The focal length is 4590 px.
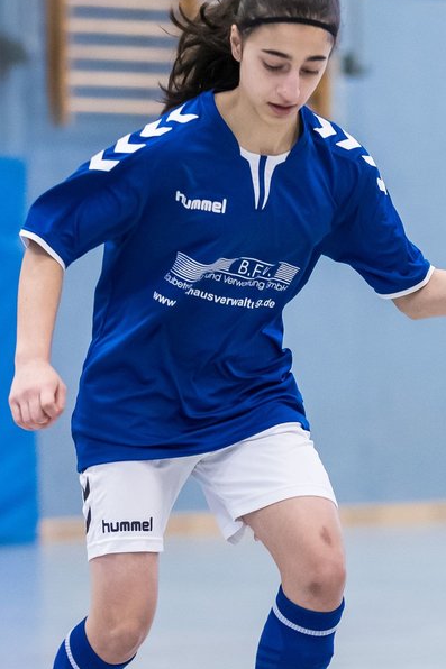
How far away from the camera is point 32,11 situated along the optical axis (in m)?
27.5

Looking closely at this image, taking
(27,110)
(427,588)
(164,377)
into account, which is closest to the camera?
(164,377)

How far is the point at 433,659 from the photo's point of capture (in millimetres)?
13685

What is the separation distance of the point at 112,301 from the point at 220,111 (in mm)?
380

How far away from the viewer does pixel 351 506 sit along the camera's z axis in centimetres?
3040

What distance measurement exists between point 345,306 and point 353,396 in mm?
621

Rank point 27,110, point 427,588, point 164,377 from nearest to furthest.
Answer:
point 164,377 → point 427,588 → point 27,110

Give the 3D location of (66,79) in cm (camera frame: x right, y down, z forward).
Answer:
(-93, -152, 2738)

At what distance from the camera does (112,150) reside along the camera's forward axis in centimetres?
774

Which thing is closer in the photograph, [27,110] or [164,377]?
[164,377]

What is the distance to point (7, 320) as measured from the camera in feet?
86.2

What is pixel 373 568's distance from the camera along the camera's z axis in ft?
70.2

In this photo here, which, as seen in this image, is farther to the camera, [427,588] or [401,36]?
[401,36]

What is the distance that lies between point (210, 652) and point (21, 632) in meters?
1.68

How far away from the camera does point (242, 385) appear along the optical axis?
793cm

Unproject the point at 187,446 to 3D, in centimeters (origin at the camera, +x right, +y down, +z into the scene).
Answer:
(-6, 19, 775)

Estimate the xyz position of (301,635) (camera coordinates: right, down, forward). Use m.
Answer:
(0.13, 0.51, 7.82)

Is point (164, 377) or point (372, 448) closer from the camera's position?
point (164, 377)

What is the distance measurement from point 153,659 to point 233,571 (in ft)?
23.5

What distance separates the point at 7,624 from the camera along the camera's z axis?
16.4m

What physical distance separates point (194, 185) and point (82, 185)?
20cm

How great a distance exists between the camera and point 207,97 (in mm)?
7915

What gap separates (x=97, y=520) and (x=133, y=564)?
0.12 meters
